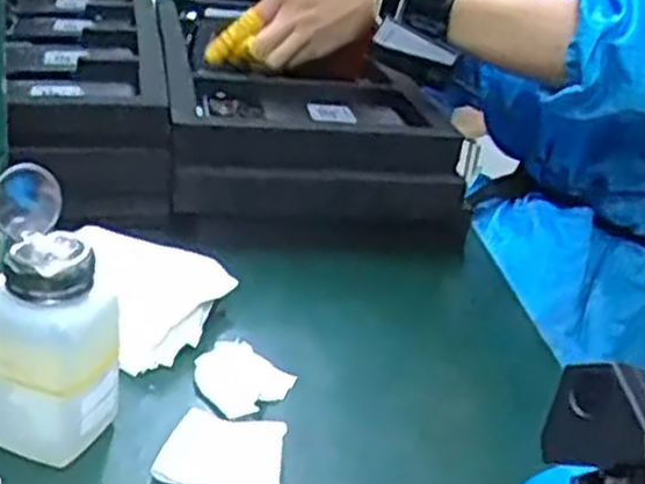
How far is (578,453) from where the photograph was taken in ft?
0.86

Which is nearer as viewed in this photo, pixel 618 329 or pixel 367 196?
pixel 367 196

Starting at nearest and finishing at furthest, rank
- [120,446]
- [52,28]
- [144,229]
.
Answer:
[120,446] → [144,229] → [52,28]

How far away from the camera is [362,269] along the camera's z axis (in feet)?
2.11

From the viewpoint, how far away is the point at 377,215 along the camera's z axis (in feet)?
2.14

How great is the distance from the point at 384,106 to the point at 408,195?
0.384 feet

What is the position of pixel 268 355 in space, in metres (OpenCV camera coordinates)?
(-0.031, 0.066, 0.516)

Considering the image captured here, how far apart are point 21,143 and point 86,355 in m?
0.27

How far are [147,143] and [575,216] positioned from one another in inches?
19.19

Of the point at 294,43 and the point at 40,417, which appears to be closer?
the point at 40,417

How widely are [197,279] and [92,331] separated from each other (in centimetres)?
17.4

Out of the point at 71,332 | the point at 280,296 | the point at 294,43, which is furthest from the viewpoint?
the point at 294,43

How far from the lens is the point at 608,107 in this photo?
645mm

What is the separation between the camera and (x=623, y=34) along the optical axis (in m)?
0.61

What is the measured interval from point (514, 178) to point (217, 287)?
56.0 centimetres

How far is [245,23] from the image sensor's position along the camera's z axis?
736 mm

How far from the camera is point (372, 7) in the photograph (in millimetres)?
692

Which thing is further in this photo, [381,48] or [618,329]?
[618,329]

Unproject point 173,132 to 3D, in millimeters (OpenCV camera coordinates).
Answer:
(-105, -77, 623)

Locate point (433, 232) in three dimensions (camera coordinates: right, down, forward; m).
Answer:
(0.082, -0.007, 0.668)

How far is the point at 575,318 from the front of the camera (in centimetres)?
89.2

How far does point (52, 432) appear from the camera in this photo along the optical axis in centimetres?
42.0

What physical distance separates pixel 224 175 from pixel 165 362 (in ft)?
0.55
